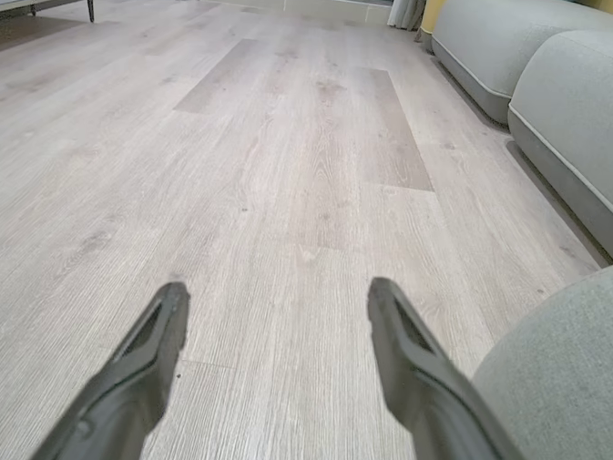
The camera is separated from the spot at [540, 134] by 1219 mm.
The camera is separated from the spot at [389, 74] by 2131 mm.
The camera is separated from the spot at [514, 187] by 1197 mm.
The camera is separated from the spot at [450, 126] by 1571 mm.
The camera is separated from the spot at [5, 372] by 534 mm.
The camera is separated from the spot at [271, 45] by 2381 mm.
